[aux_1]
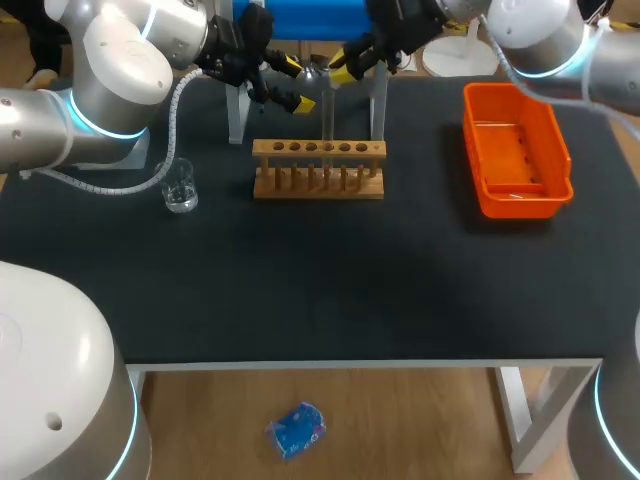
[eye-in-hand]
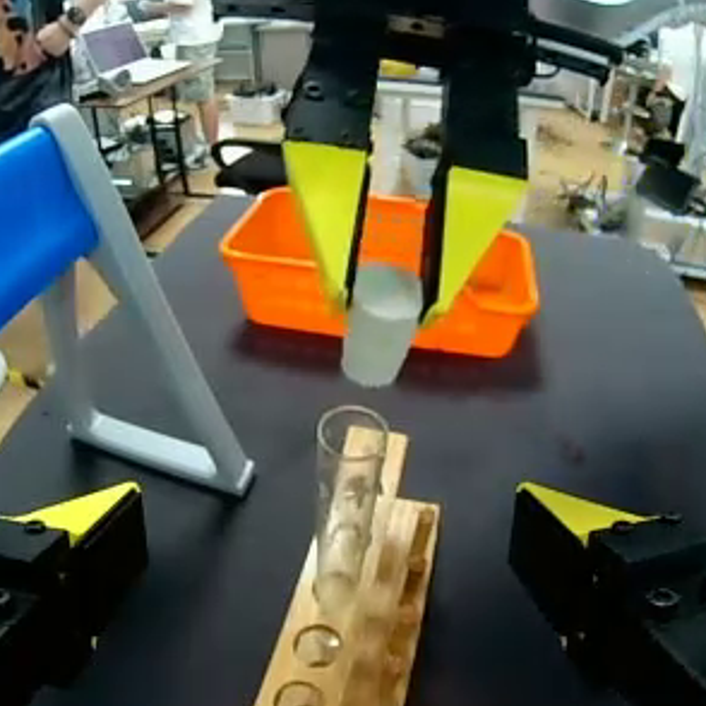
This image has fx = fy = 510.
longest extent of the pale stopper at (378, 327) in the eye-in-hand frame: 0.03 m
